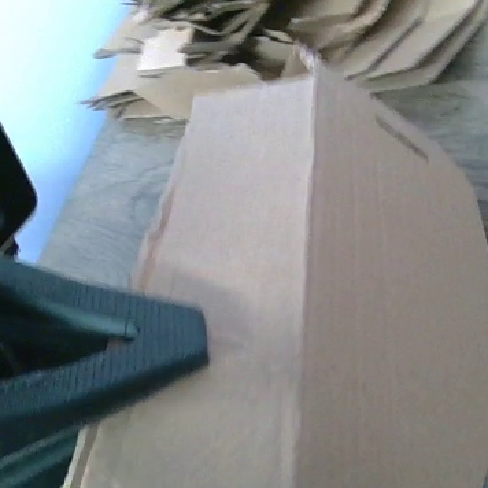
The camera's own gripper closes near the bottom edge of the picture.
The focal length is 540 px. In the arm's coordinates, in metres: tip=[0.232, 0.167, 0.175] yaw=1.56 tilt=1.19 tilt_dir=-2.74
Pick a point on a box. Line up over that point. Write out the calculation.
Box: pixel (306, 474)
Spot straight below the gripper: (274, 484)
Gap right in the image: about 0.003 m
Gap up in the image: about 0.002 m
Image right, in the arm's axes = (cos(yaw), sin(yaw)) = (cos(1.56), sin(1.56)) = (0.011, 1.000)
Image up, in the arm's axes = (-sin(yaw), cos(yaw)) = (-1.000, 0.011)
Move = gap right * image right + gap up * image up = 0.003 * (0.011, 1.000) + 0.002 * (-1.000, 0.011) = (-0.002, 0.003) m
New position = tip + move = (0.232, 0.167) + (-0.002, 0.003) = (0.230, 0.170) m
Distance to move = sqrt((-0.002)^2 + 0.003^2) = 0.004 m
Lined up before moving (within 0.02 m)? 0.004 < 0.02, so yes
